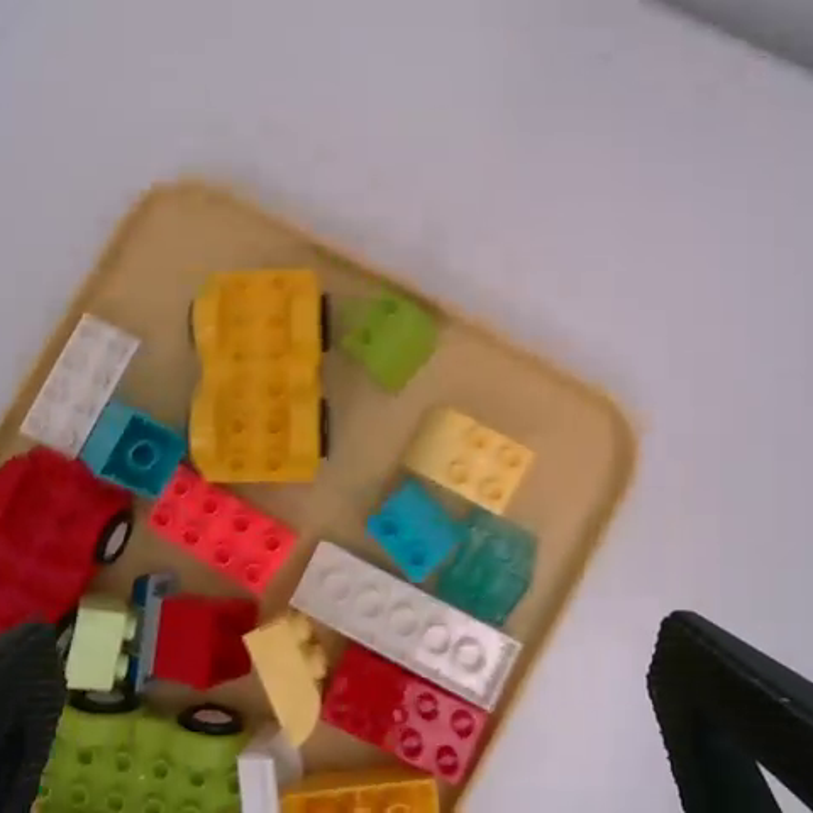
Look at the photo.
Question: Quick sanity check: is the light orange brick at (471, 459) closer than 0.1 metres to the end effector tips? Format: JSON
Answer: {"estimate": false}

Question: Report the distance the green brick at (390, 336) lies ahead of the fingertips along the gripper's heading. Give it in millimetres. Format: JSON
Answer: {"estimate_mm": 212}

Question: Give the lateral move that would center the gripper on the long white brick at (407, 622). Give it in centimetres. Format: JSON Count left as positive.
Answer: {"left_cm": -2.3}

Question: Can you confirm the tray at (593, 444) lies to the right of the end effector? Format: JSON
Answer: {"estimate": true}

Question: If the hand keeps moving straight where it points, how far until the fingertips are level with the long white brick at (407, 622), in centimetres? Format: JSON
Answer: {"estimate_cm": 15.1}

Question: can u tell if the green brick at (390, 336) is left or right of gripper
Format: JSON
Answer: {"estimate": "right"}

